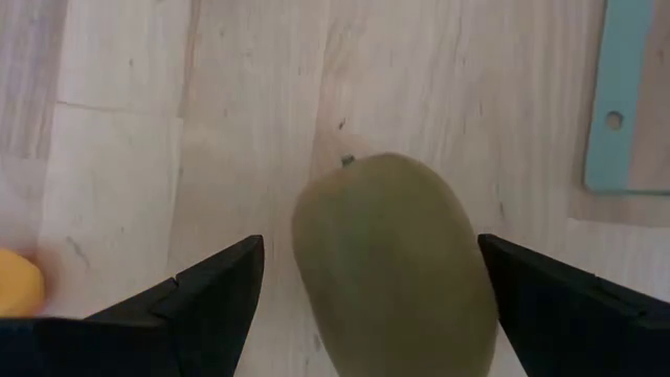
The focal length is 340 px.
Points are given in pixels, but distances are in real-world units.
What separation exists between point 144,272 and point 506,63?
6.01 inches

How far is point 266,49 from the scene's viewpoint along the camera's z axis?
0.124 meters

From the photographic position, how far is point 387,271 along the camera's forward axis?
8.5cm

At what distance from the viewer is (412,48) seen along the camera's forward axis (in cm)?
12.4

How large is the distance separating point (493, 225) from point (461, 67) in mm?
59

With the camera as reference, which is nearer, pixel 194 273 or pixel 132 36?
pixel 194 273

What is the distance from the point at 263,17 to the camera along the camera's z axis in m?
0.124

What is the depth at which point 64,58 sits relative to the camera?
124 millimetres

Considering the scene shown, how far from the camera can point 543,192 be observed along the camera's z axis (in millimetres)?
122

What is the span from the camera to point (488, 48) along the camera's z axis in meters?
0.124

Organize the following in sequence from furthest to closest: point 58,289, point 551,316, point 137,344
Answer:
point 58,289 > point 551,316 > point 137,344

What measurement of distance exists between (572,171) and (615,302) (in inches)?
2.93

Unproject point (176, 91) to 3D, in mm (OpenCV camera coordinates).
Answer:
(-59, -36, 124)

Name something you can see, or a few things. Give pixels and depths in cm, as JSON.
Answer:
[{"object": "brown-green kiwi", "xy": [393, 263], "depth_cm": 8.5}]

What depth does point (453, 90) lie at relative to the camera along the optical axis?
12.3 centimetres

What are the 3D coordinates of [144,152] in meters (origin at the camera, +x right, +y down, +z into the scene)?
(-0.070, -0.014, 0.123)

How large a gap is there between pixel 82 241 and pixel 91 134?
0.039 meters

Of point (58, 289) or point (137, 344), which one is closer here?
point (137, 344)
